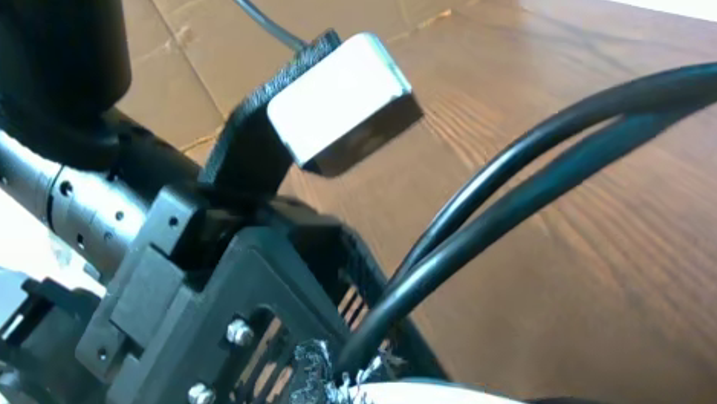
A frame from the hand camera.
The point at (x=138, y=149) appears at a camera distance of one hundred eighty-three millimetres.
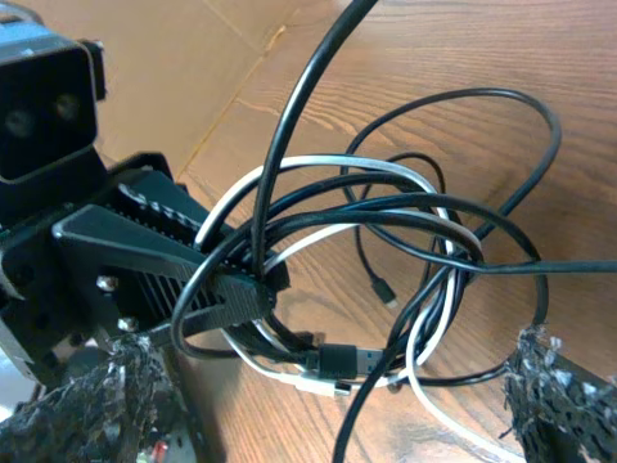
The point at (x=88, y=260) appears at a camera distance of one hundred fifty-five millimetres.
